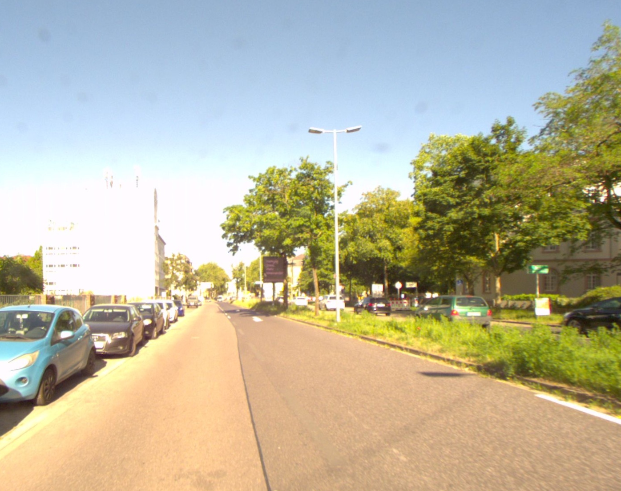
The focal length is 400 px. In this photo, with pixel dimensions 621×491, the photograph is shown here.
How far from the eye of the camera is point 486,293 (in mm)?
45884

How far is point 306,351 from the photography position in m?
11.7

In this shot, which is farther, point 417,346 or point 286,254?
point 286,254

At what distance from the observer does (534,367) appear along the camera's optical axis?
6.77 metres

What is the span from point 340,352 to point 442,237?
24.6m

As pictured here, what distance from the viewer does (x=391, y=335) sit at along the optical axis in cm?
1303

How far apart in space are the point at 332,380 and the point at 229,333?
10688 millimetres

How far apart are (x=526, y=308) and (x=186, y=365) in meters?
31.9

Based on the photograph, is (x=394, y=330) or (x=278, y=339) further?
(x=278, y=339)

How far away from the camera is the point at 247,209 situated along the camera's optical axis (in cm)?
3347

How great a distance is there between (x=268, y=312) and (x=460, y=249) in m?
15.6

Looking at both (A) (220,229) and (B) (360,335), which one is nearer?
(B) (360,335)

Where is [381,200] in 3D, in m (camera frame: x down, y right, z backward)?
(-5.32, 7.94, -54.84)

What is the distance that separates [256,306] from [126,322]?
3502cm

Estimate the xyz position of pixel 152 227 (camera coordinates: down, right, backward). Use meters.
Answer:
(-3.65, -29.73, -72.24)

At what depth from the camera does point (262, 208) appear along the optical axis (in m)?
30.7

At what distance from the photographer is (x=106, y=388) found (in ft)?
22.4

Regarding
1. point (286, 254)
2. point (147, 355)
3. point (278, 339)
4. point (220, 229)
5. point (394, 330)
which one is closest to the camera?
point (147, 355)

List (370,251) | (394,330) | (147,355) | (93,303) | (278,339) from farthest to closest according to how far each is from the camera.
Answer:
(370,251)
(93,303)
(278,339)
(394,330)
(147,355)

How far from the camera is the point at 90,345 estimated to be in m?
7.39

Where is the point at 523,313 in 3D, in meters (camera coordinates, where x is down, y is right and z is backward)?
(4.52, 12.97, -29.34)

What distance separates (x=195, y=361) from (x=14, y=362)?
5.51m

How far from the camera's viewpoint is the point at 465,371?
8.35 meters
